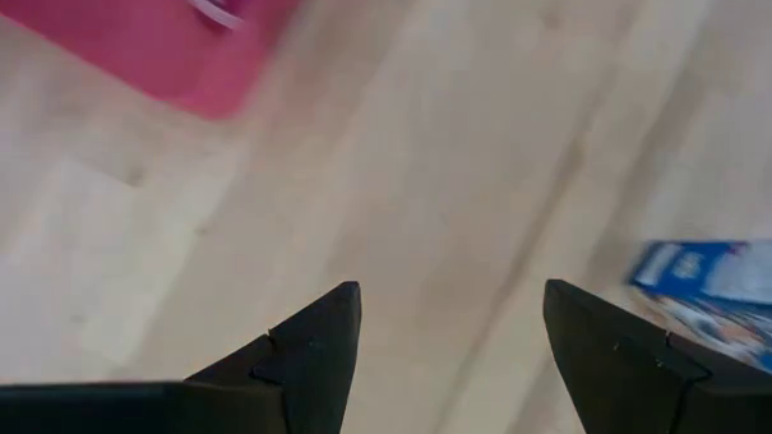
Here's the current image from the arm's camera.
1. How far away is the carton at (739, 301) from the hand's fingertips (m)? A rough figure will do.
0.18 metres.
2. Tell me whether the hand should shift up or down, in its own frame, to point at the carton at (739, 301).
Down.
